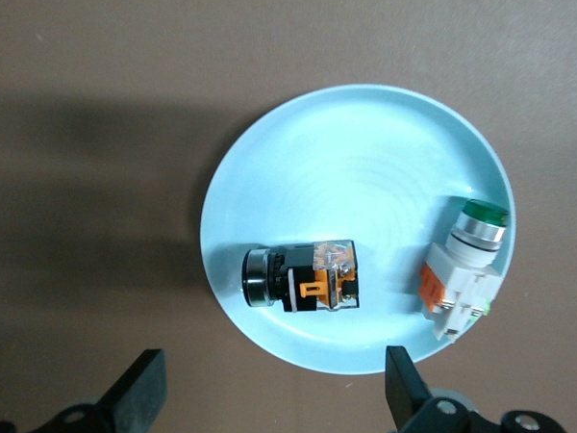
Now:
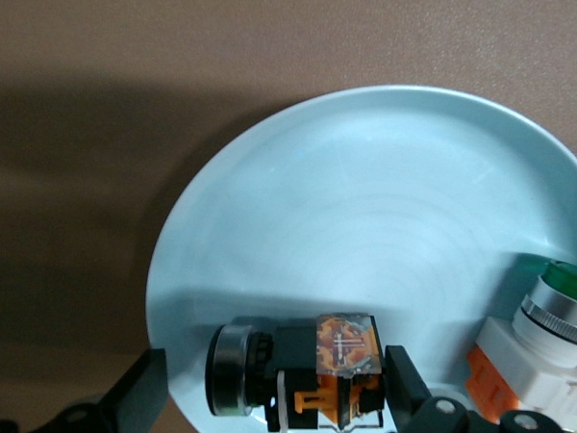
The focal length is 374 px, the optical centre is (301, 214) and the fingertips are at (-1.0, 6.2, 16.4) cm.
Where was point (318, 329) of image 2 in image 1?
[315, 249]
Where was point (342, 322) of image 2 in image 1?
[332, 245]
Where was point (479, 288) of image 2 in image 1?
[424, 221]
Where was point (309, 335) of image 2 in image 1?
[308, 250]
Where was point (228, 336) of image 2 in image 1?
[254, 255]
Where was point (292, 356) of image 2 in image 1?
[297, 260]
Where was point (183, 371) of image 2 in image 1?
[227, 285]
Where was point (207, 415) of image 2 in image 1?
[244, 309]
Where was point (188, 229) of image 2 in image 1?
[223, 192]
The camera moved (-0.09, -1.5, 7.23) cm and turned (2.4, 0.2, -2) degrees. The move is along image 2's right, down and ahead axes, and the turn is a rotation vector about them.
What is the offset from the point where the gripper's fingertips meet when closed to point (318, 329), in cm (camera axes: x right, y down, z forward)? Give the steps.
Same point in image 1: (315, 249)
Lens distortion: small
With the camera's turn undone = (315, 249) rotated by (-2.4, -0.2, 2) degrees = (312, 265)
Parallax in y = 265 - 329 = -64 px
Pixels from centre = 265 - 214 = 51 px
Depth = (focal length · move down - pixels from centre · move ahead) / parallax = (374 · (-1.5) - 51 · 7.23) / (-64) = (-561 - 368.73) / (-64) = -929.73 / (-64) = 14.5 cm
Right of the camera = (x - centre x) · depth / focal length = (318 - 301) · 14.5 / 374 = 0.7 cm
Down from the camera = (y - centre y) · depth / focal length = (329 - 214) · 14.5 / 374 = 4.5 cm
From the fingertips = (right, down, depth) - fingertips = (0.7, 4.5, 14.5) - (-1.0, 6.2, 16.4) = (1.7, -1.7, -1.9) cm
Between the fingers? no
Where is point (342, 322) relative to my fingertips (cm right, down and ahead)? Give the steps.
Same point in image 1: (332, 245)
Lens distortion: small
With the camera's turn undone = (332, 245) rotated by (-2.4, -0.2, 2) degrees = (329, 262)
Parallax in y = 262 - 322 = -60 px
Pixels from centre = 262 - 214 = 48 px
Depth = (focal length · move down - pixels from centre · move ahead) / parallax = (374 · (-1.5) - 48 · 7.23) / (-60) = (-561 - 347.04) / (-60) = -908.04 / (-60) = 15.1 cm
Right of the camera = (x - centre x) · depth / focal length = (342 - 301) · 15.1 / 374 = 1.7 cm
Down from the camera = (y - centre y) · depth / focal length = (322 - 214) · 15.1 / 374 = 4.4 cm
From the fingertips = (right, down, depth) - fingertips = (1.7, 4.4, 15.1) - (-1.0, 6.2, 16.4) = (2.7, -1.8, -1.3) cm
Between the fingers? no
